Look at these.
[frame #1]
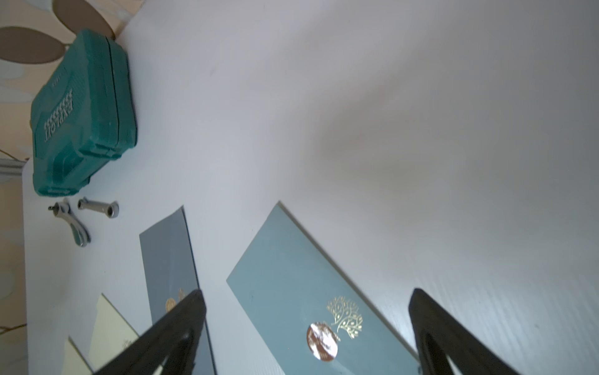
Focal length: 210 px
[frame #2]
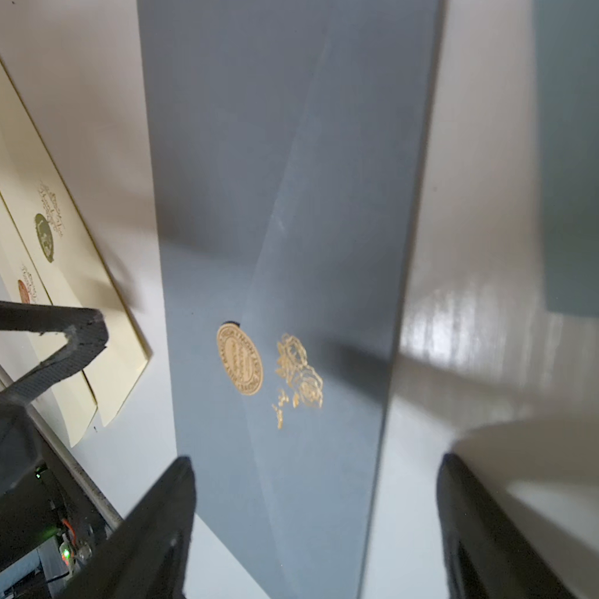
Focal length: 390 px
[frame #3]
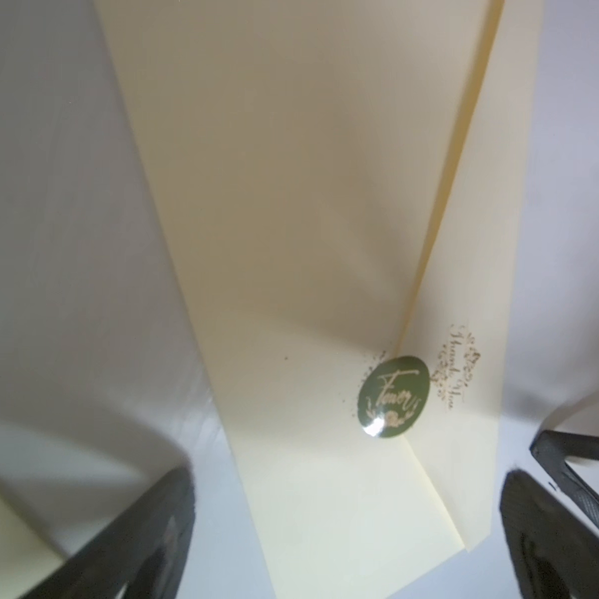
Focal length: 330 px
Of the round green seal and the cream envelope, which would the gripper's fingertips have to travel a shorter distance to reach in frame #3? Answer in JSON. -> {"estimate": "round green seal"}
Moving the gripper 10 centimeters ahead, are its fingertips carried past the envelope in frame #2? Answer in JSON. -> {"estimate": true}
